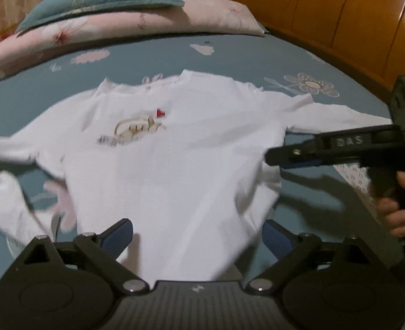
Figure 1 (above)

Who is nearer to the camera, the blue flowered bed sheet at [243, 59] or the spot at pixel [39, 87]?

That would be the spot at pixel [39, 87].

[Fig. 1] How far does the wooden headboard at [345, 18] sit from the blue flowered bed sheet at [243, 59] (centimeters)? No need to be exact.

It's about 51 centimeters.

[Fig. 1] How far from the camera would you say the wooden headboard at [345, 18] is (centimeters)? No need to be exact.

The camera is 57 centimeters from the wooden headboard at [345, 18].

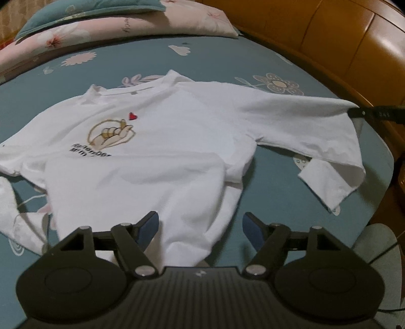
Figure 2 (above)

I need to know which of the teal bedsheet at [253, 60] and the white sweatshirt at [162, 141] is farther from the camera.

The teal bedsheet is the farther one.

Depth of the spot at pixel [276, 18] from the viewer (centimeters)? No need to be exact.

The spot at pixel [276, 18] sits about 66 centimeters away.

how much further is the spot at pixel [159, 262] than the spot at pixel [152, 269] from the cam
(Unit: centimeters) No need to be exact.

Just about 8 centimeters.

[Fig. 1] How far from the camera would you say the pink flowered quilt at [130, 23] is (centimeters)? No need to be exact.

67 centimeters, roughly.

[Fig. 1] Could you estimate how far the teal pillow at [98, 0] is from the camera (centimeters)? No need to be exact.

That's 58 centimeters.

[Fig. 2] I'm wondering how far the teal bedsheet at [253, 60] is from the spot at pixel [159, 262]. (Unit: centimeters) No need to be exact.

Around 71 centimeters.

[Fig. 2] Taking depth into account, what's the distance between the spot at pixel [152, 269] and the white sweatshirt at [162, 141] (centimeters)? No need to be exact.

Just about 24 centimeters.

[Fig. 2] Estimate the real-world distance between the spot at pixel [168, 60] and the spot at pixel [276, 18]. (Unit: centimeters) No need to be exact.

Approximately 68 centimeters.

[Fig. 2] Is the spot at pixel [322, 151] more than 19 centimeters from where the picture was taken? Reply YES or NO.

YES

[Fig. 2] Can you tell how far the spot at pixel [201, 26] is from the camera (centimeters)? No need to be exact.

It's about 71 centimeters away.

